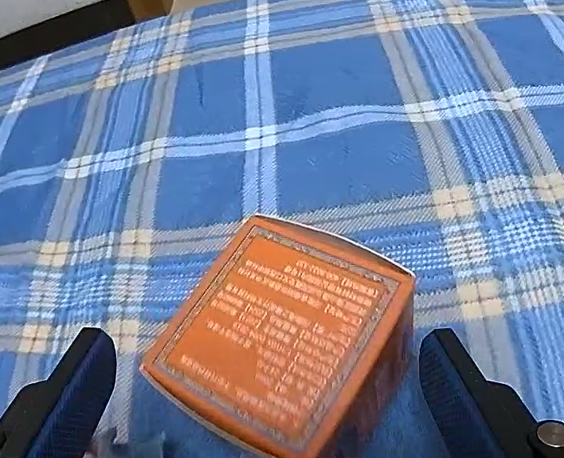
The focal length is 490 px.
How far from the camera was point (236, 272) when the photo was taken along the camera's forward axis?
109 mm

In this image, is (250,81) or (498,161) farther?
(250,81)

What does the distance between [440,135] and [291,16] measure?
0.119 m

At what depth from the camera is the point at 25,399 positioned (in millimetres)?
82

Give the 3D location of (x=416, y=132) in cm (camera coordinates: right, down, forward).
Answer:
(5.1, -3.6, 18.0)

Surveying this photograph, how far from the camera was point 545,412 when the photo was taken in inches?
4.48

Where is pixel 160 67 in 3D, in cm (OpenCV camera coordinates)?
(-6.4, -8.5, 24.5)

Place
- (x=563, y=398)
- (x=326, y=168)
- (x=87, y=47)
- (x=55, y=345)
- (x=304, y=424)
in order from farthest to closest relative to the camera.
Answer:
1. (x=87, y=47)
2. (x=326, y=168)
3. (x=55, y=345)
4. (x=563, y=398)
5. (x=304, y=424)

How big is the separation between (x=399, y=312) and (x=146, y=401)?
86 mm

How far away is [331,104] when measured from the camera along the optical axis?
20.0cm

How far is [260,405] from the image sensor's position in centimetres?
9.1

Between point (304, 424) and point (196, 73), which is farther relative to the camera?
point (196, 73)

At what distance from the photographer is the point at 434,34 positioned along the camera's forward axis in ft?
0.704

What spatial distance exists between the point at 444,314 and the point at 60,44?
1.687 m

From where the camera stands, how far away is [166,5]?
150.1 cm

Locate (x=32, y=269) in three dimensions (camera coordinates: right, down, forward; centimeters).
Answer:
(-10.0, 1.7, 18.0)

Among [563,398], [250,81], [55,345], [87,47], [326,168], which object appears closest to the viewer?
[563,398]

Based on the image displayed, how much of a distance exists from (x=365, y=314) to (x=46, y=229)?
151mm

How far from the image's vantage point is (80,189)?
202 millimetres

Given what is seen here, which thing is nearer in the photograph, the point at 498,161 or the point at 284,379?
the point at 284,379

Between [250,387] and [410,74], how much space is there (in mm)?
159

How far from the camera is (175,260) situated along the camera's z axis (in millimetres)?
170
